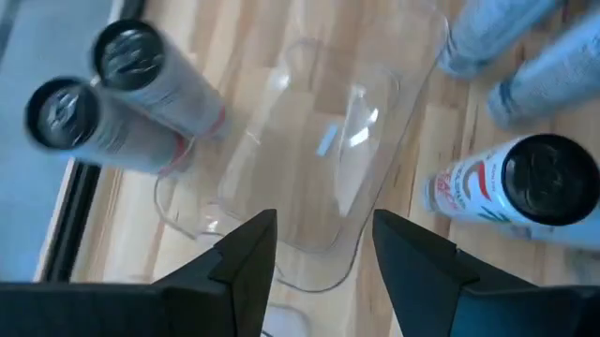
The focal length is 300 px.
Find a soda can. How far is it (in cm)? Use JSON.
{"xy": [528, 183], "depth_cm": 17.7}
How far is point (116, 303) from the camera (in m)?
0.035
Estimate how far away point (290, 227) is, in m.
0.337
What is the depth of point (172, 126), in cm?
28.4
